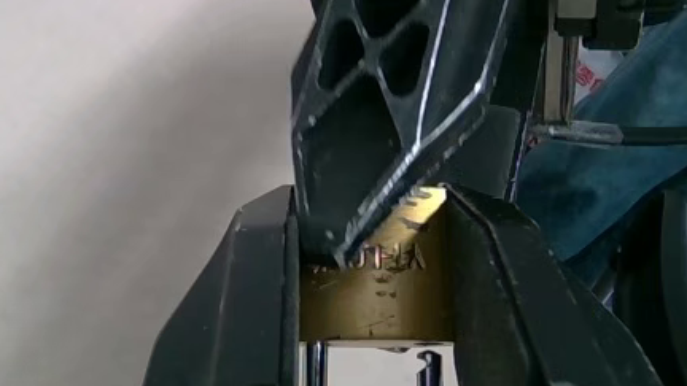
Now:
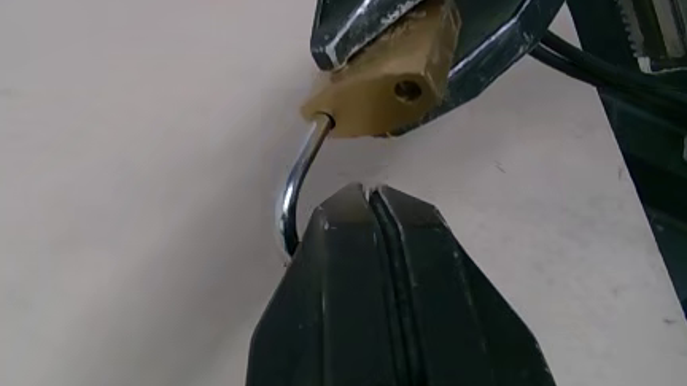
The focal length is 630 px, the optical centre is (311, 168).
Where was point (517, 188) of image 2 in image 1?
hidden
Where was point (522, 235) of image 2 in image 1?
hidden
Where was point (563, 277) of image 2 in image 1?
hidden
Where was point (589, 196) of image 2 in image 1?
hidden
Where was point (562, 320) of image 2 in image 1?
hidden
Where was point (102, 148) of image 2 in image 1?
out of view
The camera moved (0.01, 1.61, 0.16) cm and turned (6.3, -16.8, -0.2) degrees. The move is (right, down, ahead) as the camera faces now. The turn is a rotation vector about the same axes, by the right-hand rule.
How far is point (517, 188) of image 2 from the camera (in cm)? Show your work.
Match in image 1: hidden, so can't triangulate
Depth ~ 30.4 cm
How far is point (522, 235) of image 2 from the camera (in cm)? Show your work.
Match in image 1: hidden, so can't triangulate
Depth ~ 28.4 cm
